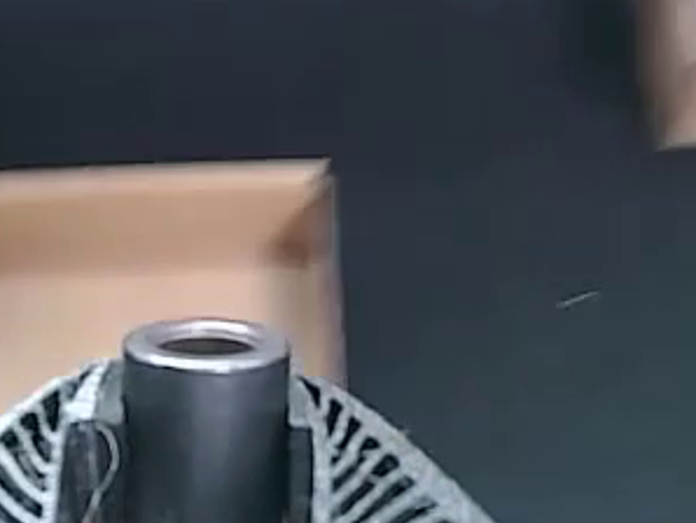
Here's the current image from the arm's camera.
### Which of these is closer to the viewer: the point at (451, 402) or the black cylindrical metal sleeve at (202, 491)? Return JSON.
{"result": "black cylindrical metal sleeve at (202, 491)"}

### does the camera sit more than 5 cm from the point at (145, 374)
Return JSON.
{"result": true}

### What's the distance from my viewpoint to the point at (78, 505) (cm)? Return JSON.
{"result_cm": 11.3}

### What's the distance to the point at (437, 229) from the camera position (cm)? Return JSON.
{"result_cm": 37.8}

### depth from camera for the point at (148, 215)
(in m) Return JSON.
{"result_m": 0.350}

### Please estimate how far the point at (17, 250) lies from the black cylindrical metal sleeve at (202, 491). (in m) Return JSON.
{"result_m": 0.271}

